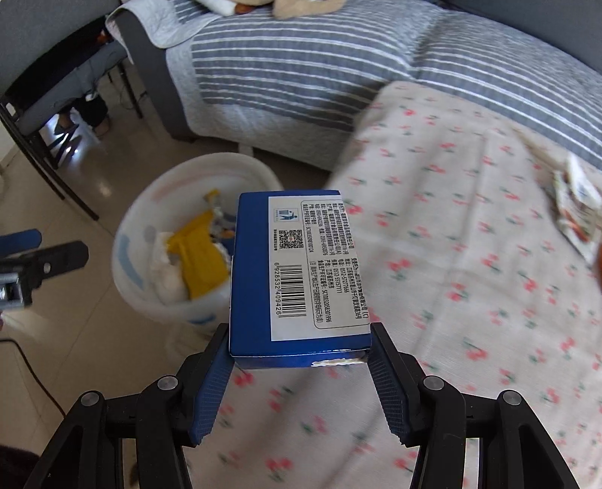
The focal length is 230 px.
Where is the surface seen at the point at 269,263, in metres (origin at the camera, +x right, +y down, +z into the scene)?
(-0.014, 0.005, 0.117)

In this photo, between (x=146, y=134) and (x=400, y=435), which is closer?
(x=400, y=435)

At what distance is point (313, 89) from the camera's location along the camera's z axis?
1.251 feet

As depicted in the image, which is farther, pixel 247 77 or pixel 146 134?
pixel 146 134

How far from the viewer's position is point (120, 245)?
247 millimetres

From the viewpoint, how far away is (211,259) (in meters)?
0.296

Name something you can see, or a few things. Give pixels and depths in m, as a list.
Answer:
- blue box (297, 271): 0.115 m

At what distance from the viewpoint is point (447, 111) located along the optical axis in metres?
0.229

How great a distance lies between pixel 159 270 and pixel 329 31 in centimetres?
40.8

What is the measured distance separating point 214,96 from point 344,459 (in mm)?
653

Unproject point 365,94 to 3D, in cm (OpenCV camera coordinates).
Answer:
(9.6, -23.5, 33.9)

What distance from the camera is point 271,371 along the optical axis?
0.560 feet

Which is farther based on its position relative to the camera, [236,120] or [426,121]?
[236,120]

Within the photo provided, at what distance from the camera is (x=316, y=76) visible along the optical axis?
361 mm

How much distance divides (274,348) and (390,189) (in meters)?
0.158

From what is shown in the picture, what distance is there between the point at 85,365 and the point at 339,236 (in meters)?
0.780

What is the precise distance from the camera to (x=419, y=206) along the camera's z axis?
0.191 meters

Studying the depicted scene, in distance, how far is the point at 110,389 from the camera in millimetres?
464
